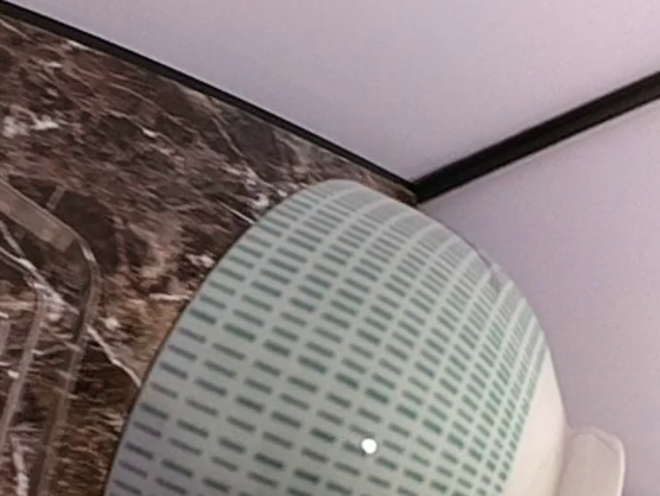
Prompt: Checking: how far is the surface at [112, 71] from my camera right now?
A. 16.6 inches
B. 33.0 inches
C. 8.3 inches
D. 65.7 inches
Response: A.

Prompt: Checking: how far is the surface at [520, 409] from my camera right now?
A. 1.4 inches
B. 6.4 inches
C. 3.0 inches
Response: C.

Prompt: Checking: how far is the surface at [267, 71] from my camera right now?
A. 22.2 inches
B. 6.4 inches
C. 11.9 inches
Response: A.

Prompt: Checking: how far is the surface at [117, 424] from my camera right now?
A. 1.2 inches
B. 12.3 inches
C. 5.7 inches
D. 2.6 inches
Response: B.

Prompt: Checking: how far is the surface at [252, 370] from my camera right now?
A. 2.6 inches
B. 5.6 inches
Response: A.

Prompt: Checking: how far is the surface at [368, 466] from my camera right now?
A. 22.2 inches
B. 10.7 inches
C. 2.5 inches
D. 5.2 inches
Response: C.

